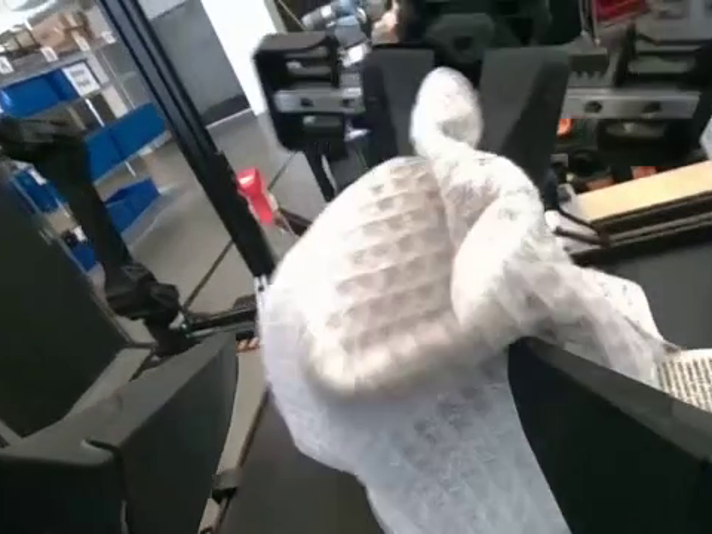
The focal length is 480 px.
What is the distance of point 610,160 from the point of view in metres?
0.22

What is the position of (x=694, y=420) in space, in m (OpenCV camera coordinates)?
(0.048, 0.022, 0.070)

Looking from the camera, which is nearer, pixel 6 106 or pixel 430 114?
pixel 430 114

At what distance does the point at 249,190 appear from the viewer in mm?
551

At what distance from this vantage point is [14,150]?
1.960ft

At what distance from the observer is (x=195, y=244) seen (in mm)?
3780

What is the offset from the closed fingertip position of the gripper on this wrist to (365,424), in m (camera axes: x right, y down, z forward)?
(-0.002, 0.021, 0.013)

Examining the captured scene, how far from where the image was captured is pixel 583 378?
84 millimetres

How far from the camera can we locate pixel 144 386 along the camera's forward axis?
74 mm

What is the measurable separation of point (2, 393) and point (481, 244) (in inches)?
107.57

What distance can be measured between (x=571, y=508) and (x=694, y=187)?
0.72 meters

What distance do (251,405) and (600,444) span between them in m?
0.61

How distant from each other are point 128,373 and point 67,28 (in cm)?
276.4

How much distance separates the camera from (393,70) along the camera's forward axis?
0.618ft

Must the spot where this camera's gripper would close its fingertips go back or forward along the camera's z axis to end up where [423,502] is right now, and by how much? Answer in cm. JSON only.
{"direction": "forward", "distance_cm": 2.4}

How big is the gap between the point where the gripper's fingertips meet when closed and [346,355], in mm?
10

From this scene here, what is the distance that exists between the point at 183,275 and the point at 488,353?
3459mm

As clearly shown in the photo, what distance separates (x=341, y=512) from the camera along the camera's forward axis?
45.7 cm

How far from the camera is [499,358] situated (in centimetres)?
11.6

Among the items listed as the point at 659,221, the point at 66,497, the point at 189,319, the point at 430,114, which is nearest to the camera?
the point at 66,497

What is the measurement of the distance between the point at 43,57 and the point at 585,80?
420.6 cm

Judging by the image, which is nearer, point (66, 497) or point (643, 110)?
point (66, 497)

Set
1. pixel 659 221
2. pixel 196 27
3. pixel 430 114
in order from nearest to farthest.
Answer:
pixel 430 114
pixel 659 221
pixel 196 27

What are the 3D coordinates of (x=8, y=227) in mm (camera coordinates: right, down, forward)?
(-1794, -203, 2356)

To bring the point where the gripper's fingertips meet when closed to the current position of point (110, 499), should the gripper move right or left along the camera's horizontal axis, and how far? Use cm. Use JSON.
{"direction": "left", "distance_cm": 3.4}

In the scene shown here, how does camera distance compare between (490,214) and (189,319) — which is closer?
(490,214)

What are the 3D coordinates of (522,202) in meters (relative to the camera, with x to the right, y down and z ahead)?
(0.038, -0.015, 0.111)
